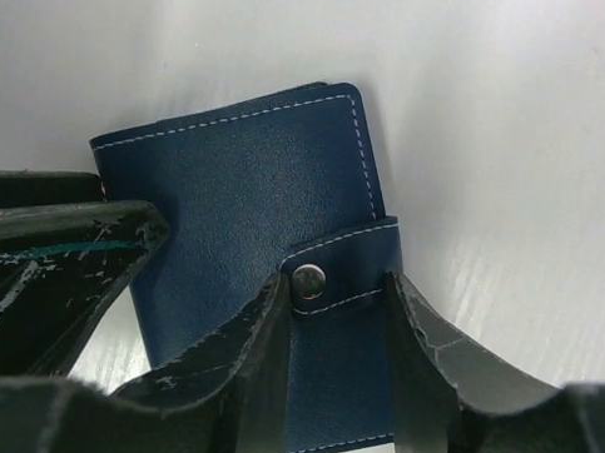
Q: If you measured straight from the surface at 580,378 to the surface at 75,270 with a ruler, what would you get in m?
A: about 0.145 m
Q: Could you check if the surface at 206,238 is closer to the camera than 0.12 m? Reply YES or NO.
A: NO
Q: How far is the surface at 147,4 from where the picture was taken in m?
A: about 0.160 m
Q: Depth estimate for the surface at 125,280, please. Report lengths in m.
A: about 0.146 m
